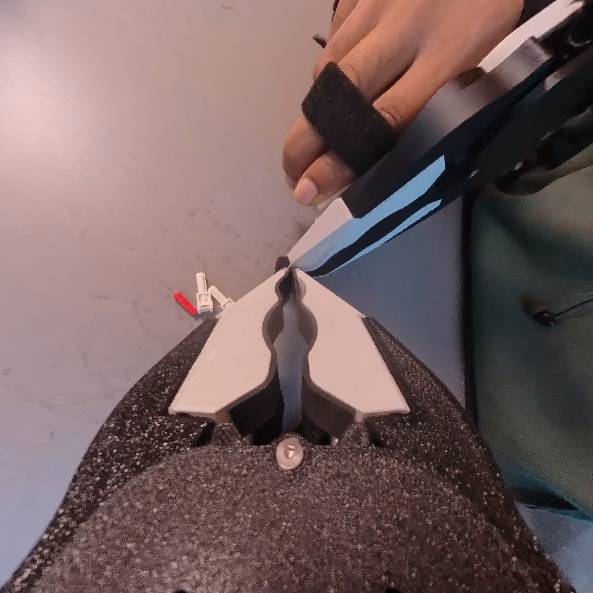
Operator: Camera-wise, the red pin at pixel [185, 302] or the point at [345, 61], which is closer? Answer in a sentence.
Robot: For the red pin at pixel [185, 302] versus the point at [345, 61], closer to the camera is the point at [345, 61].
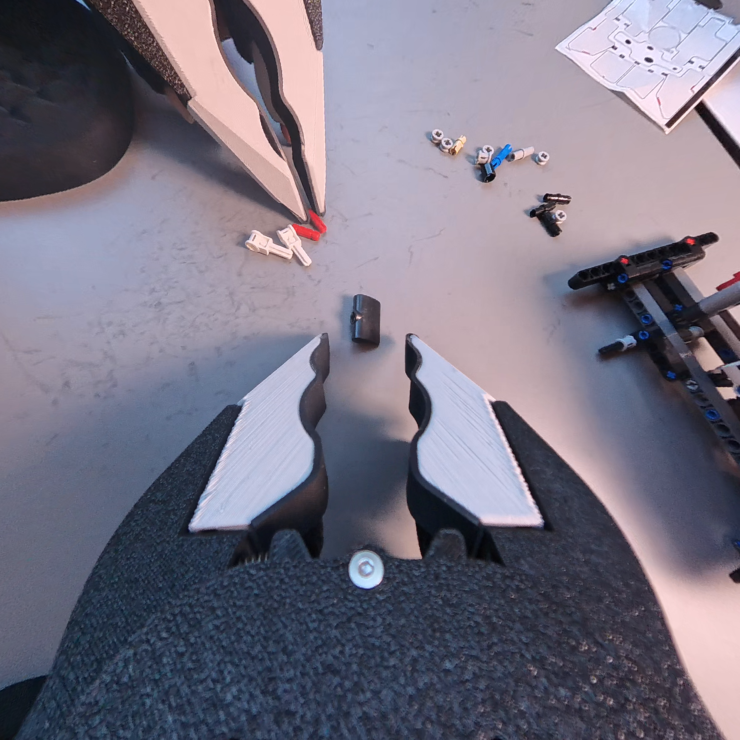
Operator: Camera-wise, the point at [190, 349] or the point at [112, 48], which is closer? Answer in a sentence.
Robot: For the point at [190, 349] versus the point at [112, 48], closer to the camera is the point at [190, 349].
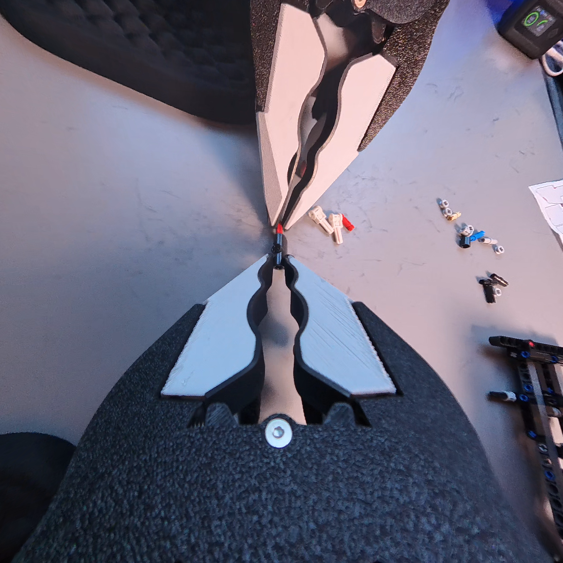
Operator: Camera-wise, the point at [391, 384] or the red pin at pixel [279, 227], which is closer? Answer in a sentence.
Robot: For the point at [391, 384] versus the red pin at pixel [279, 227], closer to the camera is the point at [391, 384].
